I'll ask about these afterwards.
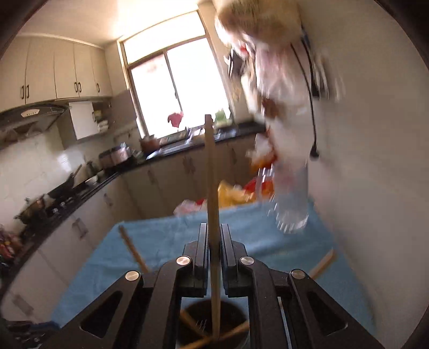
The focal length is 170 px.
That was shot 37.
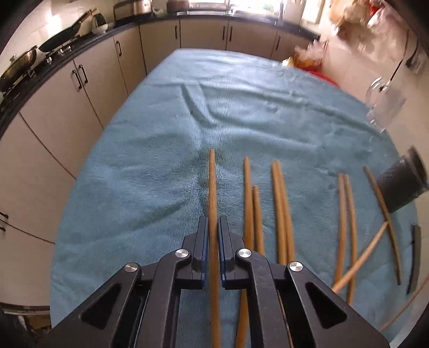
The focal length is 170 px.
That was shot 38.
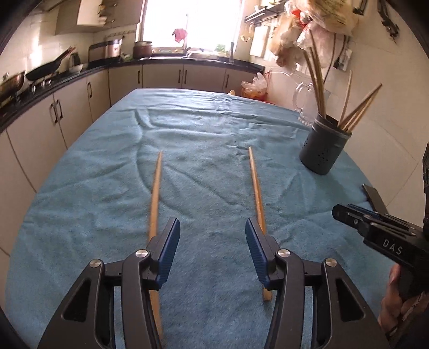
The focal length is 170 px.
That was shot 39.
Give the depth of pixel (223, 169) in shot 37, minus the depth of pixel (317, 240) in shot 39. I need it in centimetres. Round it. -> 125 cm
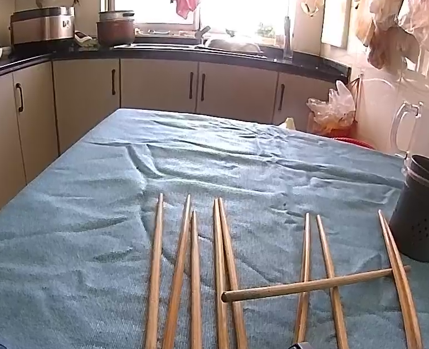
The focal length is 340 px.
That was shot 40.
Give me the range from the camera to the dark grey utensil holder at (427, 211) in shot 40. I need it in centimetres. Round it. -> ~33 cm
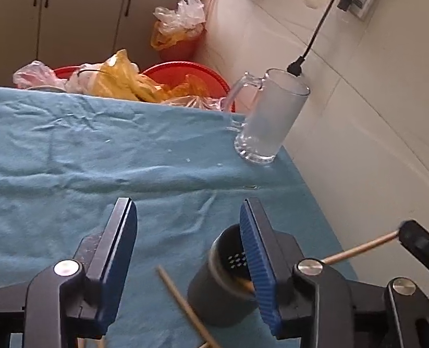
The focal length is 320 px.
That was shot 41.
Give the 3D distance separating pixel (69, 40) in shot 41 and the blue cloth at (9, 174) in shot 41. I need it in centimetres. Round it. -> ~115 cm
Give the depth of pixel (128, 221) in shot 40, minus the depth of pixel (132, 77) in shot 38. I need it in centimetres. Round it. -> -73 cm
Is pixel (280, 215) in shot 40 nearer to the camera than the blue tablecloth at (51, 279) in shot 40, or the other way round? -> the blue tablecloth at (51, 279) in shot 40
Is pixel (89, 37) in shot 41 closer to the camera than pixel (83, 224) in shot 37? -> no
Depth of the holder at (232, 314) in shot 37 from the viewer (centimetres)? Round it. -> ~14 cm
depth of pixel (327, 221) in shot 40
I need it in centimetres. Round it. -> ~39 cm
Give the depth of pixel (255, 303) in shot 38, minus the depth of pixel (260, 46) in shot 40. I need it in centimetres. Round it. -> -197 cm
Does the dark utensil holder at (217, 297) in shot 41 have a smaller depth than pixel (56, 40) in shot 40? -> yes
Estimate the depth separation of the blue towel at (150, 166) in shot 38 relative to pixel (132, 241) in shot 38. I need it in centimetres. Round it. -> ~4 cm
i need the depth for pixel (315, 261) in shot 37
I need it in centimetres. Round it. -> ~25 cm
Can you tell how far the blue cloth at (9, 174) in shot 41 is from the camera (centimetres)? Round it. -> ~36 cm
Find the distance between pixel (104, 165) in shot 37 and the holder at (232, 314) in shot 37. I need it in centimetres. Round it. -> ~181 cm
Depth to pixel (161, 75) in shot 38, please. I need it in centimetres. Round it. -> ~26 cm
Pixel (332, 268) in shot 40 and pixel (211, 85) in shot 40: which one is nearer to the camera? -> pixel (332, 268) in shot 40
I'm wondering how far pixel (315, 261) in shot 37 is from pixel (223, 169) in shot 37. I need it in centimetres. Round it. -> ~120 cm
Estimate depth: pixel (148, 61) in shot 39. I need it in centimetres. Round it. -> ~108 cm
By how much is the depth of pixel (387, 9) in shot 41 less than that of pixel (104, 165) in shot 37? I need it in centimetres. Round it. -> 99 cm
